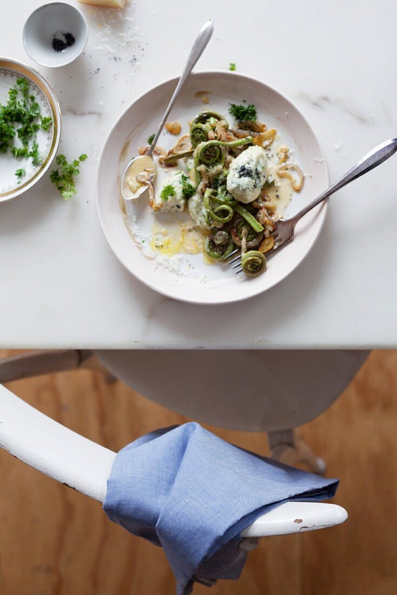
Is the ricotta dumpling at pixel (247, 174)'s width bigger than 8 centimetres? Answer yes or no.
no
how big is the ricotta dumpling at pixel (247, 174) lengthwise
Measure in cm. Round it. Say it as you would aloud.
six centimetres
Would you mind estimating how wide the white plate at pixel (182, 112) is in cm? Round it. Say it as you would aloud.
twenty-three centimetres
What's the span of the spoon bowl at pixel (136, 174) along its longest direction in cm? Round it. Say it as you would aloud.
five centimetres
